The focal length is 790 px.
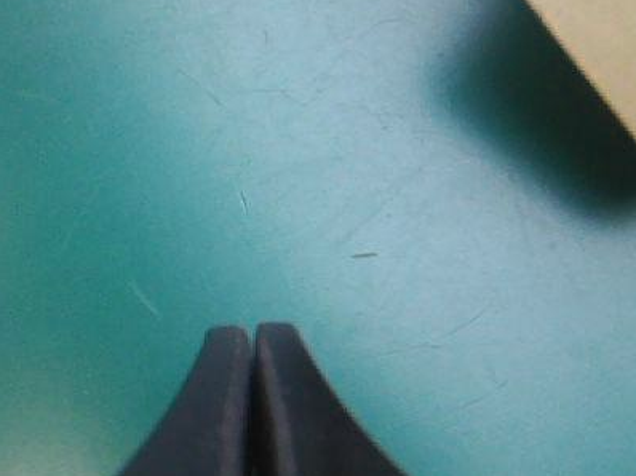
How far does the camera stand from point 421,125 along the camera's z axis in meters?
0.309

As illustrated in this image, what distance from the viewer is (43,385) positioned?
0.971 ft

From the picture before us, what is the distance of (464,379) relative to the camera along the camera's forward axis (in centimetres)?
29.2

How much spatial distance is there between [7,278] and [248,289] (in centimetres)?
9.6

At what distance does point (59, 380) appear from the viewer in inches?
11.66

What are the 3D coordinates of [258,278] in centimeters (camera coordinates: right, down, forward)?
(-2.3, 1.5, 30.1)

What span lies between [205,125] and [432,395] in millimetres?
133

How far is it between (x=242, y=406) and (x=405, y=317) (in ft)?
0.681

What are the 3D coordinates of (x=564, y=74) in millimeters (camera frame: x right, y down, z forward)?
(94, -63, 311)

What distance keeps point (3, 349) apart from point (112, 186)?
7.5 centimetres

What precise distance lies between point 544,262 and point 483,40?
0.294 feet

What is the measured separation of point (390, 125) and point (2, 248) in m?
0.161

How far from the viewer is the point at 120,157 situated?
0.311 m

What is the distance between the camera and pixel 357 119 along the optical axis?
0.311 metres

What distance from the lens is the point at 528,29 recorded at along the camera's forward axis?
0.315 metres

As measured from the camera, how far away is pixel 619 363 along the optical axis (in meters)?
0.291

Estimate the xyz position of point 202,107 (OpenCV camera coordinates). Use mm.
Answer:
(-47, -53, 314)

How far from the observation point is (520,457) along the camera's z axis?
0.941 ft
